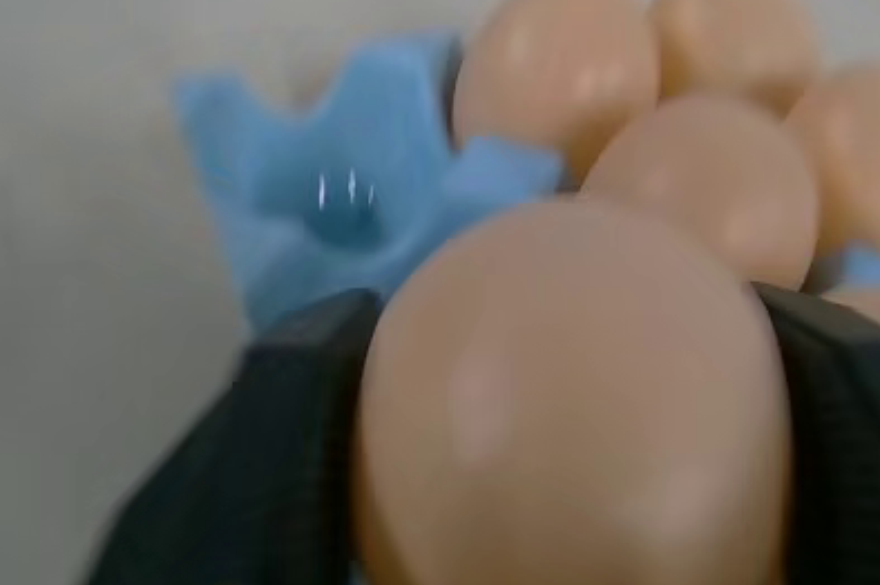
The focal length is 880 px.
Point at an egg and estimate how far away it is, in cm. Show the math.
Pixel: (709, 164)
Endpoints: (628, 128), (816, 227)
Apparent size = √((816 − 628)² + (227 − 128)²) = 212 px
Real size ≈ 3.5 cm
Depth = focal length × real size ÷ apparent size = 880 × 3.5 ÷ 212 = 14.5 cm
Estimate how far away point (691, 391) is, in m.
0.07
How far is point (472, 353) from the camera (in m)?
0.07
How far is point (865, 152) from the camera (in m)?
0.16
